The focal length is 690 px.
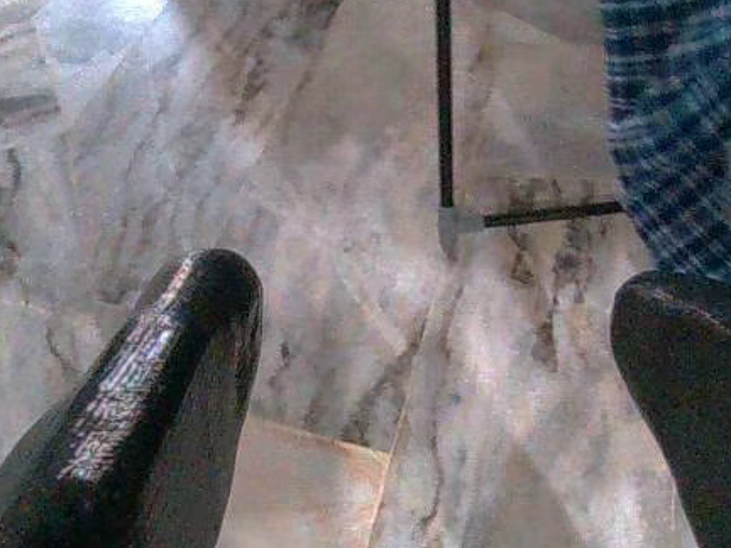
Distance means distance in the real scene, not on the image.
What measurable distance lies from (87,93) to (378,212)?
508mm

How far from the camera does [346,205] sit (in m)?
0.931

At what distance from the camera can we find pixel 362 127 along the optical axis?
1.010 meters

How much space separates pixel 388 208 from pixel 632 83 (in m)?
0.581

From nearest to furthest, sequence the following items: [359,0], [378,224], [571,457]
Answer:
[571,457], [378,224], [359,0]

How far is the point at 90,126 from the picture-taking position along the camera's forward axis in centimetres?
103.4

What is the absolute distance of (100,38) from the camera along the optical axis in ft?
3.756

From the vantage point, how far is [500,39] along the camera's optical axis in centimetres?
110.5

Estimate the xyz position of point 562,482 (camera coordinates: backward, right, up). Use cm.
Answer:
(-72.0, 20.9, -22.1)

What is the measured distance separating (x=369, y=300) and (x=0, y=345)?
444 mm

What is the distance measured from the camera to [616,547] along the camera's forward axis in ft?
2.240

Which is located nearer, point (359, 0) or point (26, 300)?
point (26, 300)

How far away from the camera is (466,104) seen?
3.370 ft

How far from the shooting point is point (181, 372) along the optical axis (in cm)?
7.0

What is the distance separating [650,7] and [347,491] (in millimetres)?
563

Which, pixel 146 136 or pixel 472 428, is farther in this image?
pixel 146 136

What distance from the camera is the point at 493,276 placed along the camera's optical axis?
2.827ft

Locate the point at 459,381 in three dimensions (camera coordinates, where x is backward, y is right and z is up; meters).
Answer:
(-0.787, 0.108, -0.123)

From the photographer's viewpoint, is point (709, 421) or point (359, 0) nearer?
point (709, 421)

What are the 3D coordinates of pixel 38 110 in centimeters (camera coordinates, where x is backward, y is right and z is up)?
(-105.6, -49.4, 24.7)

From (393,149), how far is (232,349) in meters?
0.915

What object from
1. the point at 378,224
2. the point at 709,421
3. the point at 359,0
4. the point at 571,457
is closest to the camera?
the point at 709,421

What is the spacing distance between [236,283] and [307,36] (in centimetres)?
111.3
